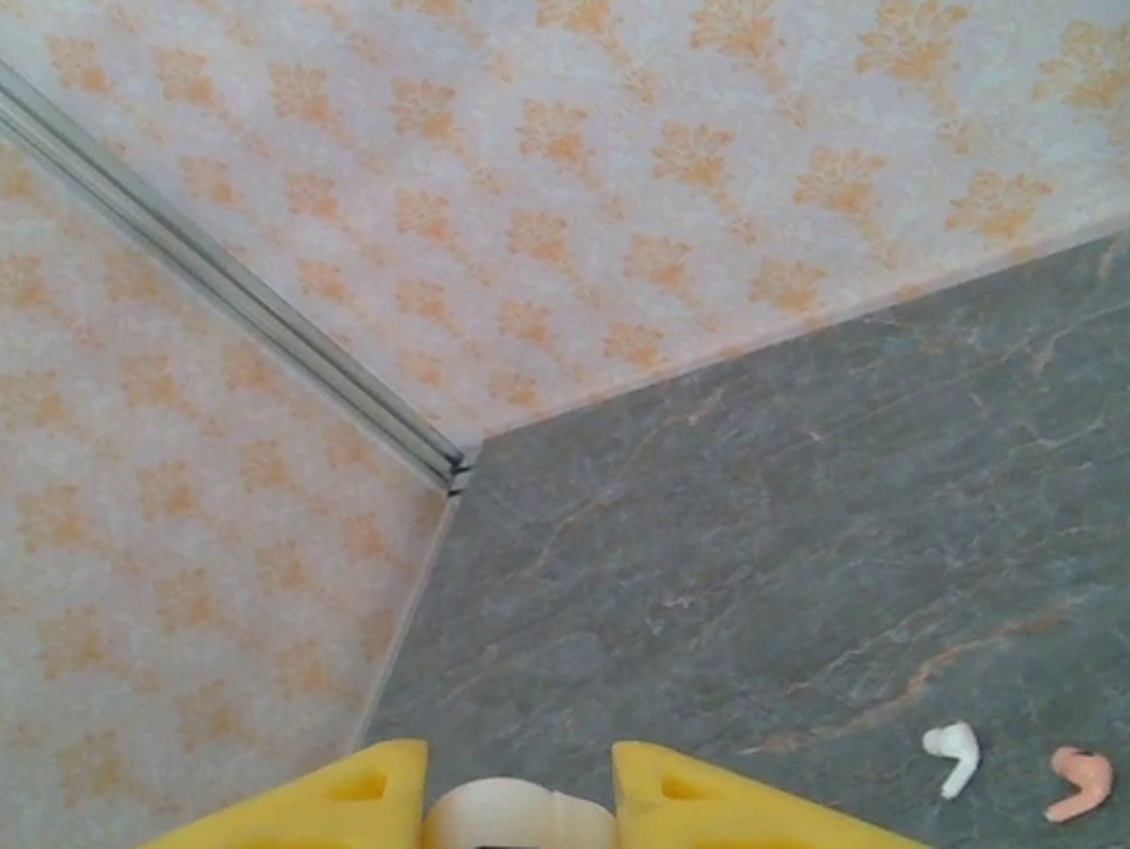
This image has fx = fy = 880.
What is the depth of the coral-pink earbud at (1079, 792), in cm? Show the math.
Physical span ≈ 2.6 cm
Edges: (1076, 817), (1084, 752)
Span in the image = √((1084 - 1076)² + (817 - 752)²) = 65 px
Depth = focal length × physical span / span in the image = 880 × 2.6 / 65 = 35.2 cm
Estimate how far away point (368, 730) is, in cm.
71.7
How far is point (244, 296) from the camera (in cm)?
80.6
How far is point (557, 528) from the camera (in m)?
0.71
